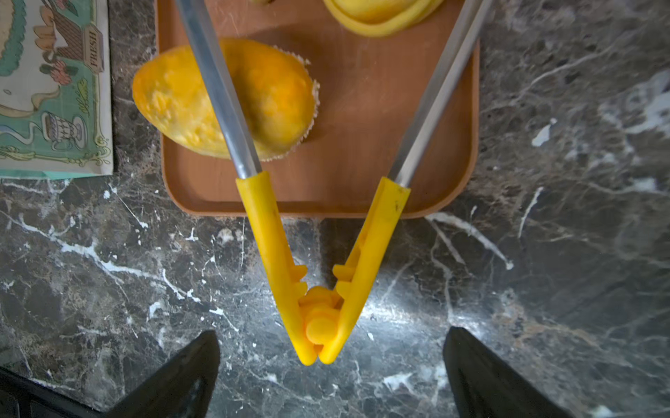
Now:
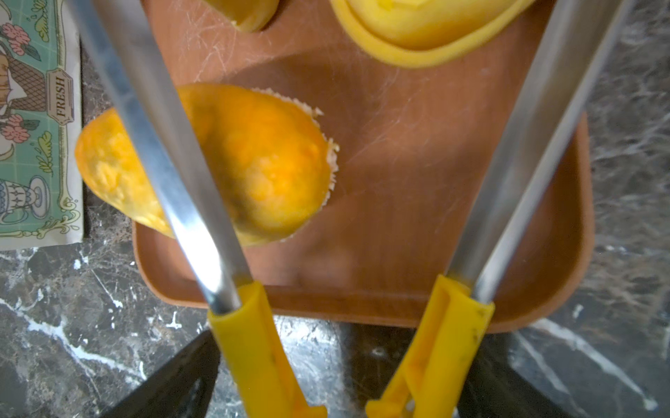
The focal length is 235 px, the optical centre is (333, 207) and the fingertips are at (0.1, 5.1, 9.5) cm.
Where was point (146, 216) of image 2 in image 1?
[185, 134]
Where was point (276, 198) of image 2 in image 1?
[279, 113]
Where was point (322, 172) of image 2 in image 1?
[309, 100]
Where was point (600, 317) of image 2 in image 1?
[486, 213]
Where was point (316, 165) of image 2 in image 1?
[304, 94]
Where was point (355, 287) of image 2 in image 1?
[331, 199]
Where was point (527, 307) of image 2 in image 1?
[436, 202]
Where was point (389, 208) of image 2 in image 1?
[357, 141]
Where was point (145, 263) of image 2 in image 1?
[170, 184]
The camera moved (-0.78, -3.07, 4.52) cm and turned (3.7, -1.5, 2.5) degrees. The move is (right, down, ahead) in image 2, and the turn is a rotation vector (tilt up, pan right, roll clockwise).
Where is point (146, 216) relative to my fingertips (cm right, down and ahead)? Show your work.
Match in image 1: (185, 134)
Lens distortion: small, but non-square pixels can throw off triangulation
Depth by eye ≈ 9.2 cm
Right of the camera = (x − centre x) × depth / focal length = (146 − 333) × 9.2 / 235 = -7.3 cm
Down from the camera = (y − centre y) × depth / focal length = (216 − 207) × 9.2 / 235 = 0.4 cm
Offset = (right, down, depth) − fingertips = (-7.3, 0.4, 9.2) − (0.1, 5.1, 9.5) = (-7.4, -4.7, -0.3) cm
Between the fingers? no
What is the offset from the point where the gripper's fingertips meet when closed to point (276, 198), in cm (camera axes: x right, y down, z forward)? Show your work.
Match in image 1: (279, 113)
Lens distortion: small, but non-square pixels can throw off triangulation
Depth by eye ≈ 7.8 cm
Right of the camera = (x − centre x) × depth / focal length = (276 − 333) × 7.8 / 235 = -1.9 cm
Down from the camera = (y − centre y) × depth / focal length = (198 − 207) × 7.8 / 235 = -0.3 cm
Offset = (right, down, depth) − fingertips = (-1.9, -0.3, 7.8) − (0.1, 5.1, 9.5) = (-2.0, -5.4, -1.7) cm
Between the fingers? no
